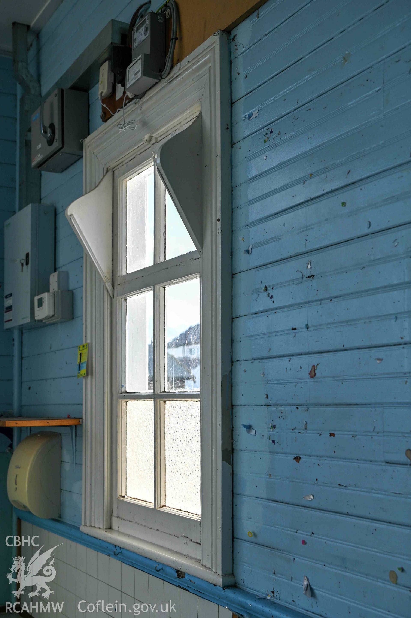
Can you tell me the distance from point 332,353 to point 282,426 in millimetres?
267

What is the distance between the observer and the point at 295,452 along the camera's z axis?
58.6 inches

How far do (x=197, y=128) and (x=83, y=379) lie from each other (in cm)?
131

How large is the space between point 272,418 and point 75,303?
162 cm

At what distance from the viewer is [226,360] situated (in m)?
1.74

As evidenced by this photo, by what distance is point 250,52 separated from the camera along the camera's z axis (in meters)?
1.74

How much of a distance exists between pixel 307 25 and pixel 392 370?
0.93m

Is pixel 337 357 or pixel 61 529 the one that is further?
pixel 61 529

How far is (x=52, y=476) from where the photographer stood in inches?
115

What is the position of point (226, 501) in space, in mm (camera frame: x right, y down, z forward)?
(60, 562, 1694)

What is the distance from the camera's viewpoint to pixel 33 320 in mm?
3137

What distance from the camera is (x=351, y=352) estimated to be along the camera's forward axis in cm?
134

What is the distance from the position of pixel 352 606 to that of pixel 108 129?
208 centimetres

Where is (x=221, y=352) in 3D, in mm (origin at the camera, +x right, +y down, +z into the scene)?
(48, 131, 1735)

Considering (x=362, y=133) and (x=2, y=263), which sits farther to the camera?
(x=2, y=263)

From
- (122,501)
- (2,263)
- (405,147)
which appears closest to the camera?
(405,147)

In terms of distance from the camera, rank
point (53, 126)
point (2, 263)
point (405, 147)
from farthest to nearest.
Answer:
point (2, 263), point (53, 126), point (405, 147)

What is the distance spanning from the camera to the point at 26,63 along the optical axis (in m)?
3.44

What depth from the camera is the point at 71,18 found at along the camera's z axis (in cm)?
309

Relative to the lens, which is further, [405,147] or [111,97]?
[111,97]

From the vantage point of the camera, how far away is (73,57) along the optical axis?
9.84ft

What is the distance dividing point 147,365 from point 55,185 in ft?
4.74

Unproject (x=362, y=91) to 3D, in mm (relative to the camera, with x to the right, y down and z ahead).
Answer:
(366, -507, 1350)
